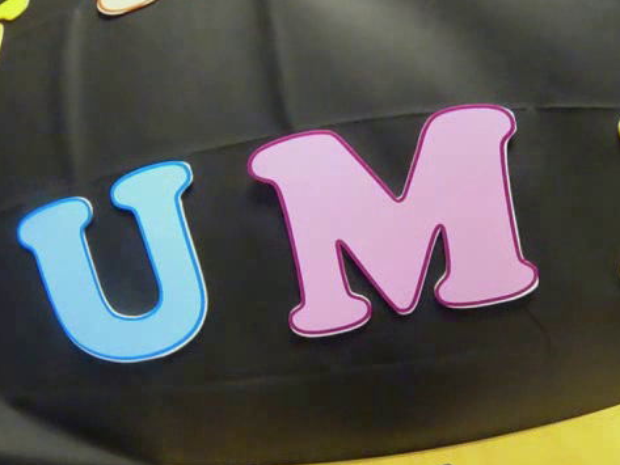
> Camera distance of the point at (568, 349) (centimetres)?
approximately 52.7 centimetres
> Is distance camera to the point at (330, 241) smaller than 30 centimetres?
no
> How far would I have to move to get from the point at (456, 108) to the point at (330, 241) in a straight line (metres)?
approximately 0.265 metres
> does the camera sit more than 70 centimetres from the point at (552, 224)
no
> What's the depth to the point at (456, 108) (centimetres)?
approximately 51.3 centimetres
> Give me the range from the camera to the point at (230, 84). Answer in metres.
approximately 0.555 metres
